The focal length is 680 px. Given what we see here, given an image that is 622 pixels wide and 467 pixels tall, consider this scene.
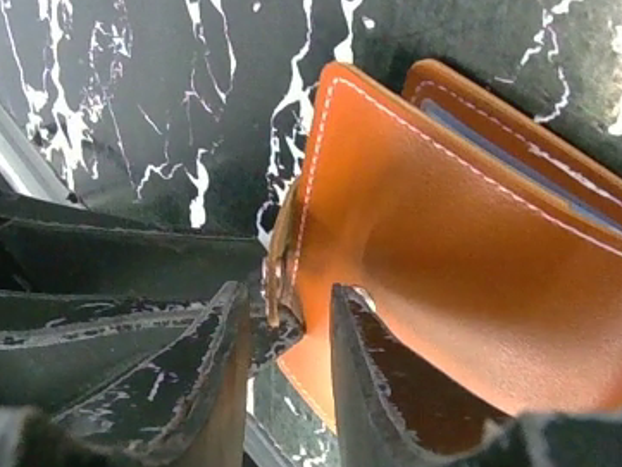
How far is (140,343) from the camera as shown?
162 millimetres

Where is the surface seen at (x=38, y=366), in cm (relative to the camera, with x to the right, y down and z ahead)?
(-6.3, 3.1, 15.6)

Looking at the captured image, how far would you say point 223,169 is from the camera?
214 mm

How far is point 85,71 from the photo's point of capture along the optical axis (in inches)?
10.34

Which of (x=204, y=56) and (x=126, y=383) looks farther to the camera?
(x=204, y=56)

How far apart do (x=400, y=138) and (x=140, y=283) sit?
0.326 ft

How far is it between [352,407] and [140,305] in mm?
73

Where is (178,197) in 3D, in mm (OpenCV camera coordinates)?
(-48, -13, 242)

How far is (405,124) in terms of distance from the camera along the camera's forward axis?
12.7 cm

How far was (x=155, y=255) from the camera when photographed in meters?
0.192

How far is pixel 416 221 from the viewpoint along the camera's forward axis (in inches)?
5.35

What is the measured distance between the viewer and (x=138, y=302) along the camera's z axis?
163mm

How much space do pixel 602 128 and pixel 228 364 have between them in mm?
77

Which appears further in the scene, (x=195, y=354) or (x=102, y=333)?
(x=102, y=333)

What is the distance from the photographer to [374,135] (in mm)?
134

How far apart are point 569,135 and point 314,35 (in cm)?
6.8

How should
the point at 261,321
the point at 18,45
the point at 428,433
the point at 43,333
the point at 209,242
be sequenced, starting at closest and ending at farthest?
the point at 428,433 → the point at 43,333 → the point at 261,321 → the point at 209,242 → the point at 18,45
